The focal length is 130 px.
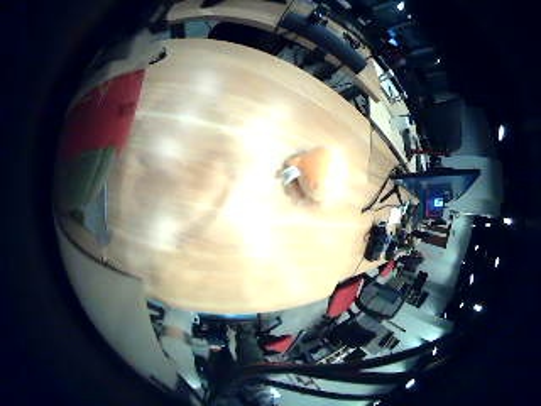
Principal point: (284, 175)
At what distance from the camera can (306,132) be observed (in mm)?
305

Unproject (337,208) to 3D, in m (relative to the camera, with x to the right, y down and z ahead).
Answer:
(0.165, 0.071, 0.362)

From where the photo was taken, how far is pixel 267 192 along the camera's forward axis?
0.274 m

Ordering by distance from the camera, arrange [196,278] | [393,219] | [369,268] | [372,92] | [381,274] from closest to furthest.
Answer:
[196,278] < [372,92] < [369,268] < [393,219] < [381,274]

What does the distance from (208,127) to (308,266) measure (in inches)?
17.20

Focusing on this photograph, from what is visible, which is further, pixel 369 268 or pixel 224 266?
pixel 369 268

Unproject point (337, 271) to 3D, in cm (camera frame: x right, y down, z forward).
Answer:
(20.4, 32.1, 39.2)

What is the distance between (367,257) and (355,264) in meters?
0.071

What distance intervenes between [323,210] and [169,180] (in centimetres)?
37.3

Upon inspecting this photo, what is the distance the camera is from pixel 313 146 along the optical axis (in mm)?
315

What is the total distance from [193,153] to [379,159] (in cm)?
73.8

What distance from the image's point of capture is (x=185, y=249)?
0.205m

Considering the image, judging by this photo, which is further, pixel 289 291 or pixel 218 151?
pixel 289 291

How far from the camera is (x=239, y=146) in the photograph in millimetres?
244

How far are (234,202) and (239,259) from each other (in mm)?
135

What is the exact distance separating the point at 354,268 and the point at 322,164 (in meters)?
0.620

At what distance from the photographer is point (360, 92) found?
65.7 cm

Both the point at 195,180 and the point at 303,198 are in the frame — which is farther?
the point at 303,198

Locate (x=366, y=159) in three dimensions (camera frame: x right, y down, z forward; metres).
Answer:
(0.312, -0.096, 0.414)

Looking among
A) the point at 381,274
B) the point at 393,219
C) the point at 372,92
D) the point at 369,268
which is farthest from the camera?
the point at 381,274

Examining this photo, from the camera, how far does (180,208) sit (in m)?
0.202

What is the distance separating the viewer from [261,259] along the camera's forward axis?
0.274 meters

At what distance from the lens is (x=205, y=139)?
216mm
